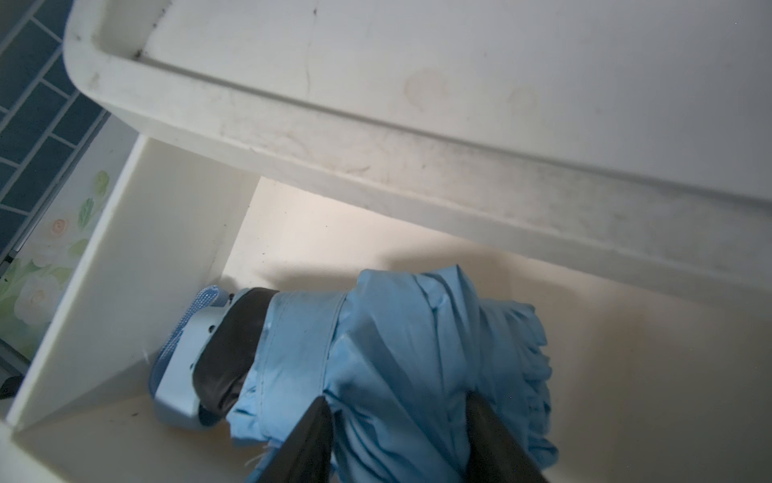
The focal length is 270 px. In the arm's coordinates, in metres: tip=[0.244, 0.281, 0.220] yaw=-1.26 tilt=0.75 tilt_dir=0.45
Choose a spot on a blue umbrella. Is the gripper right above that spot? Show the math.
Blue umbrella: at (397, 355)
Going straight down, the gripper lands at: (391, 406)
Offset right in the picture ≈ 0.003 m
Offset up in the picture ≈ 0.017 m
Picture right, in the arm's axes = (cos(yaw), sin(yaw)) = (cos(-1.26), sin(-1.26)) = (0.306, -0.952)
Picture up, in the arm's axes = (-sin(yaw), cos(yaw)) = (0.952, 0.306)
Move = offset right · picture right + offset up · picture up = 0.003 · (0.306, -0.952) + 0.017 · (0.952, 0.306) = (0.017, 0.002) m
New position = tip + move = (0.244, 0.281) + (0.017, 0.002) = (0.261, 0.283) m
Length of the move = √(0.017² + 0.002²) = 0.017 m
Lined up (within 0.02 m)? 0.017 < 0.02, so yes
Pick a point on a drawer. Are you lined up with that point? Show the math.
Drawer: at (125, 272)
Going straight down, the gripper lands at: (391, 406)
Offset right in the picture ≈ -0.116 m
Offset up in the picture ≈ 0.047 m
Picture right, in the arm's axes = (cos(yaw), sin(yaw)) = (cos(-1.26), sin(-1.26)) = (0.306, -0.952)
Picture up, in the arm's axes = (-sin(yaw), cos(yaw)) = (0.952, 0.306)
Move = offset right · picture right + offset up · picture up = -0.116 · (0.306, -0.952) + 0.047 · (0.952, 0.306) = (0.009, 0.125) m
New position = tip + move = (0.244, 0.281) + (0.009, 0.125) = (0.253, 0.406) m
Length of the move = √(0.009² + 0.125²) = 0.125 m
Lined up (within 0.02 m)? 0.125 ≥ 0.02, so no
